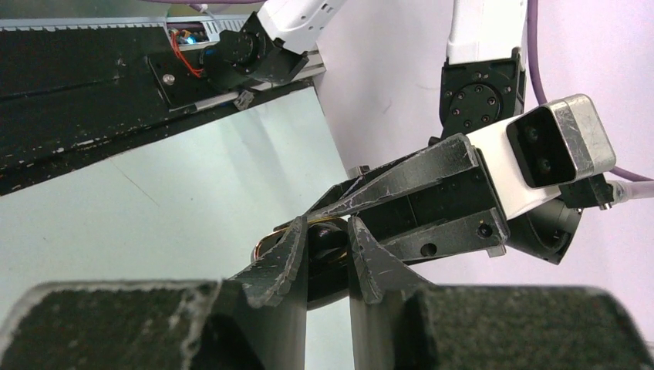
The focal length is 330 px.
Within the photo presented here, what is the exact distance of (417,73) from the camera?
66.2 centimetres

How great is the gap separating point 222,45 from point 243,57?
0.133 feet

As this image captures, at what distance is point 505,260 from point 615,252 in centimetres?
19.1

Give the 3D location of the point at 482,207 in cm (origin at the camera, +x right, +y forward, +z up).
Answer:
(9.1, 19.7, -1.3)

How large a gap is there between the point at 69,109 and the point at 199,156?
154mm

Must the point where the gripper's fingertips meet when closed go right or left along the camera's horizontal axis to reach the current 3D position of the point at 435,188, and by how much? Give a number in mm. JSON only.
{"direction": "right", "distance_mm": 67}

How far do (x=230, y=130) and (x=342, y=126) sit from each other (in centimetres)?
34.1

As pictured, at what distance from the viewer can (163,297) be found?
1.34 inches

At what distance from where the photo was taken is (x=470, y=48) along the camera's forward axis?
0.267m

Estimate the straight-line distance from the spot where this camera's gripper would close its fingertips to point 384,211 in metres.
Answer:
0.080

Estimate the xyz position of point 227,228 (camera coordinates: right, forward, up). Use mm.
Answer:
(-147, 476, -60)

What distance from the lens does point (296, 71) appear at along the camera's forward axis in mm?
449

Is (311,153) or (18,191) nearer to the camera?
(18,191)

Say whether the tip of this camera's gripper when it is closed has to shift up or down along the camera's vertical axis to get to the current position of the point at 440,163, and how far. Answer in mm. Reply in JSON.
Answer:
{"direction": "up", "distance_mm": 30}

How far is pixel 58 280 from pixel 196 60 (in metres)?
0.317

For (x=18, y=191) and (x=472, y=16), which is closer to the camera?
(x=472, y=16)

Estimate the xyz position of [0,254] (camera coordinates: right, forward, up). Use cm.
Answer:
(-28.7, 28.7, -5.9)

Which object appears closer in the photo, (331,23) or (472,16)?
(472,16)

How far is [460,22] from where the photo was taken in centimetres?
27.2

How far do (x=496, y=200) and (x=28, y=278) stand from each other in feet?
1.287

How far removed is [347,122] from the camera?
784mm

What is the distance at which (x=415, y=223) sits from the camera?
0.215 metres

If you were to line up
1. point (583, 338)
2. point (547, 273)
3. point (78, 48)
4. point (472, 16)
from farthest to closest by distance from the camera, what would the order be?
point (547, 273)
point (78, 48)
point (472, 16)
point (583, 338)

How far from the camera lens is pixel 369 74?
2.332 ft

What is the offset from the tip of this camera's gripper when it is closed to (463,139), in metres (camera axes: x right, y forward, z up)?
(0.078, 0.043, 0.045)

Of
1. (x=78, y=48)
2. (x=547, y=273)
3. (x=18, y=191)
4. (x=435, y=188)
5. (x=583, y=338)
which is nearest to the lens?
(x=583, y=338)

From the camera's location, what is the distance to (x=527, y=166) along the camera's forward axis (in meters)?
0.192
